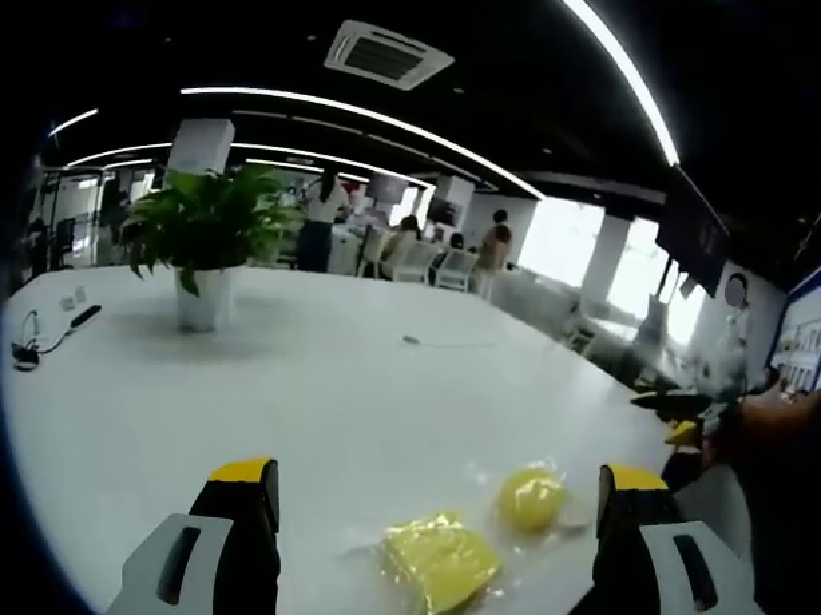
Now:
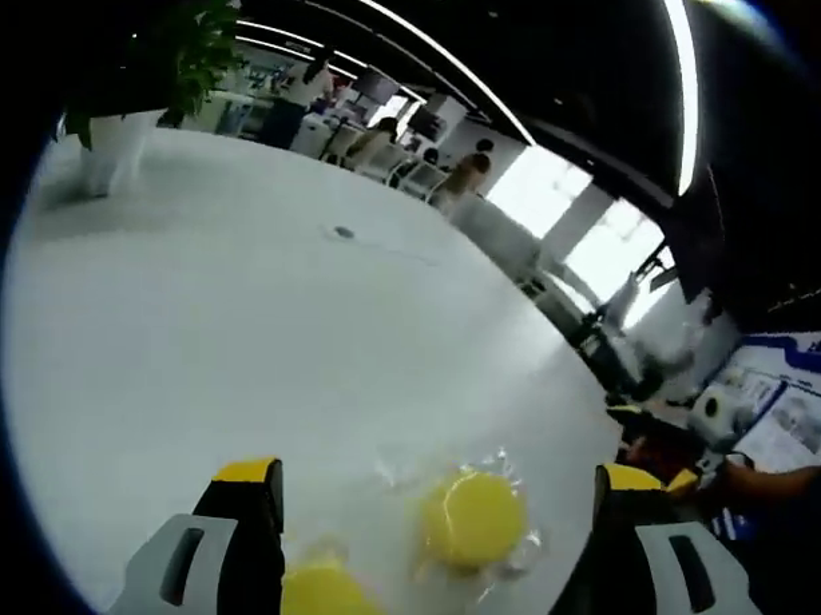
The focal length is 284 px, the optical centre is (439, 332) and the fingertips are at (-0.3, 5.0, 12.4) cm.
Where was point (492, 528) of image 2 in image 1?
[541, 501]
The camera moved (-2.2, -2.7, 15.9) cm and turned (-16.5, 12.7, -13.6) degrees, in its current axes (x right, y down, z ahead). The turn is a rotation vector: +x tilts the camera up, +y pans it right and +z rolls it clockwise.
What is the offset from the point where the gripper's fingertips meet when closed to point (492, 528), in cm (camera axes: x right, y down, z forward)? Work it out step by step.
Match in image 1: (541, 501)
Lens distortion: large, but it mostly cancels out here
Without the rotation = (541, 501) rotated by (16.5, -12.7, 13.6) degrees = (440, 410)
Parallax in y = 410 - 528 = -118 px
Pixels from centre = 410 - 332 = 78 px
Depth = (focal length * move down - pixels from centre * move ahead) / parallax = (284 * (-2.7) - 78 * 15.9) / (-118) = (-766.8 - 1240.2) / (-118) = -2007 / (-118) = 17.0 cm
Right of the camera ~ 3.9 cm
Down from the camera ~ 14.5 cm
From the fingertips = (right, down, depth) - fingertips = (3.9, 14.5, 17.0) - (-0.3, 5.0, 12.4) = (4.2, 9.5, 4.6) cm
If I closed now, would that point be between the fingertips? no
